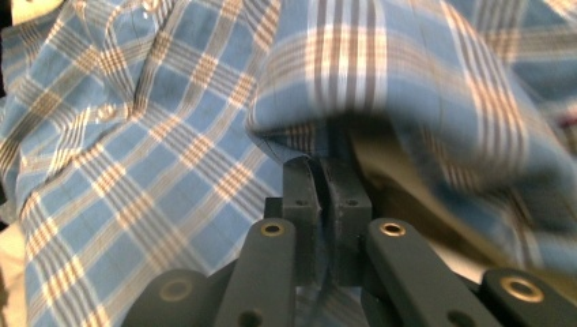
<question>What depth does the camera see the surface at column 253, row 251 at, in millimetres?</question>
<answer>65 millimetres from the camera.</answer>
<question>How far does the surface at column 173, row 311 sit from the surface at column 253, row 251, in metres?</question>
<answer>Best guess: 0.019 metres.</answer>
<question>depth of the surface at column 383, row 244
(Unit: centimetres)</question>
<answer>About 6.8 centimetres from the camera.</answer>
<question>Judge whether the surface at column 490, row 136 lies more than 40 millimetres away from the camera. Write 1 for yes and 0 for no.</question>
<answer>1</answer>
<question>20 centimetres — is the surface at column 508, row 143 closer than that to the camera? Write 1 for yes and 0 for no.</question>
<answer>1</answer>
